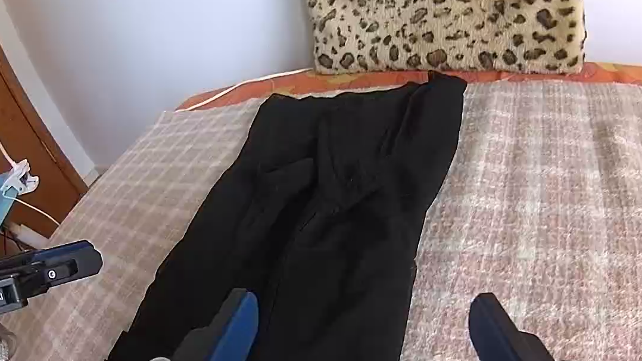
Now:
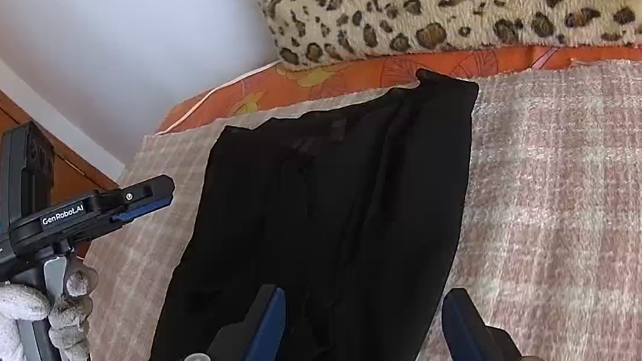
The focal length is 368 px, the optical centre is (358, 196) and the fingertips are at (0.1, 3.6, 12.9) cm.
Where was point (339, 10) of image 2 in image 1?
[375, 32]
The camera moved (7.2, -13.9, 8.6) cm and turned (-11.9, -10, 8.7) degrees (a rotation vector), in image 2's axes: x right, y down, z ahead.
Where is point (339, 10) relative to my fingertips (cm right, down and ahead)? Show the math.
Match in image 1: (375, 32)
Lens distortion: significant, but it mostly cancels in the depth
Without the rotation = (375, 32) rotated by (11.9, 10, -8.7) degrees = (412, -81)
Disparity in y = -81 − 10 = -91 px
Pixels from centre = -81 − 196 = -277 px
Depth = (focal length × move down − pixels from centre × move ahead) / disparity = (368 × (-13.9) − (-277) × 8.6) / (-91) = (-5115.2 − (-2382.2)) / (-91) = -2733 / (-91) = 30.0 cm
Right of the camera ≈ -1.7 cm
Down from the camera ≈ -16.7 cm
From the fingertips = (right, down, depth) − fingertips = (-1.7, -16.7, 30.0) − (0.1, 3.6, 12.9) = (-1.8, -20.3, 17.1) cm
Would the fingertips close on that exact spot? no
